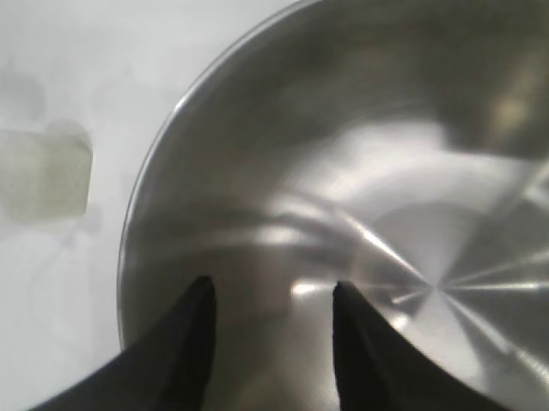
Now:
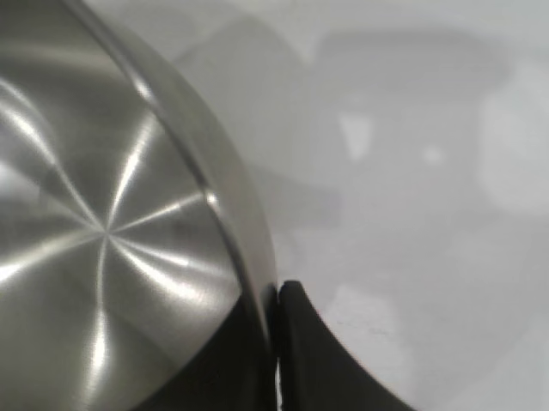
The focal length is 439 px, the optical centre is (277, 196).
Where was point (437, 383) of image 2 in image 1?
out of view
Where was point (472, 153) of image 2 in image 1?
out of view
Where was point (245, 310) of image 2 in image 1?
on the gripper
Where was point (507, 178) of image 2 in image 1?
out of view
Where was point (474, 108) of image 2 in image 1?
out of view
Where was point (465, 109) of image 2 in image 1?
out of view
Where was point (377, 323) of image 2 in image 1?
out of view
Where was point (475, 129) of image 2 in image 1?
out of view
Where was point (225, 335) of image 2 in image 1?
on the gripper
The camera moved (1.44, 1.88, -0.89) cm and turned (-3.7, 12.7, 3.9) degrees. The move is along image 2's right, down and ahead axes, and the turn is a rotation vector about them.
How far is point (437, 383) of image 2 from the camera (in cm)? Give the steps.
Match in image 1: out of view, so can't triangulate
Estimated depth: about 25.1 cm
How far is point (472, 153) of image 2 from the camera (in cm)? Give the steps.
Match in image 1: out of view, so can't triangulate
Estimated depth: about 23.6 cm
